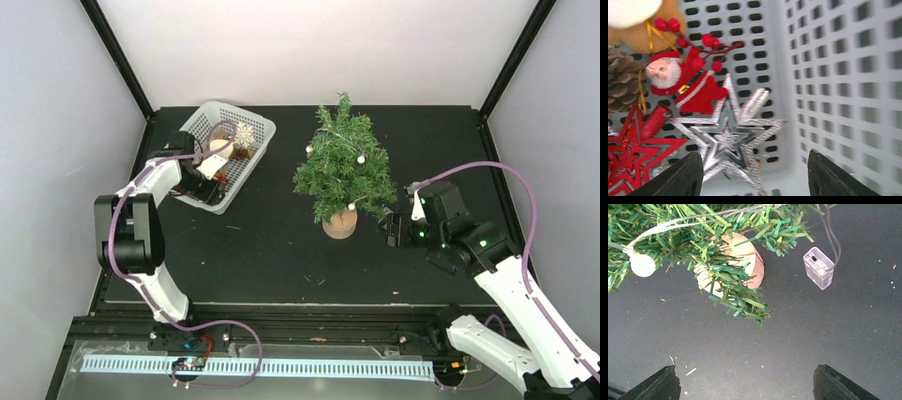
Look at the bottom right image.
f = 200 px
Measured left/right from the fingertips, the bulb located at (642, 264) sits 2.8 inches left.
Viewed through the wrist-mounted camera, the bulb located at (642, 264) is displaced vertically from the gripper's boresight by 1.5 inches up.
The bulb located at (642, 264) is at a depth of 5.3 inches.
